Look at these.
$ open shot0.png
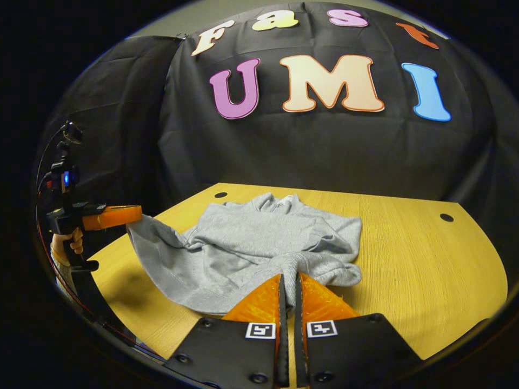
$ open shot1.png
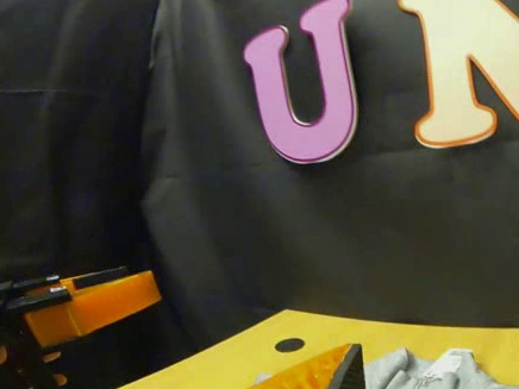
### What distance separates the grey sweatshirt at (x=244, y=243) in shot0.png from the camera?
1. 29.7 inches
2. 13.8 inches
2

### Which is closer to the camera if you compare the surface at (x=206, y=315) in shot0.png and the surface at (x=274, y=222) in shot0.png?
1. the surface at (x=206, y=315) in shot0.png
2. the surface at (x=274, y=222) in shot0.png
1

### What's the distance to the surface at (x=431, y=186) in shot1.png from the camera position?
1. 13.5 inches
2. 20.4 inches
2

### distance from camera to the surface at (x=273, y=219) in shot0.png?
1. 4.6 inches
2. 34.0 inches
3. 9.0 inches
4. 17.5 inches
4

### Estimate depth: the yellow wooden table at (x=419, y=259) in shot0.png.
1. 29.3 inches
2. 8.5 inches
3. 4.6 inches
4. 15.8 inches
2

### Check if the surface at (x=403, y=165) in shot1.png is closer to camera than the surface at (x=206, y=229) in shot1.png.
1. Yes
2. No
1

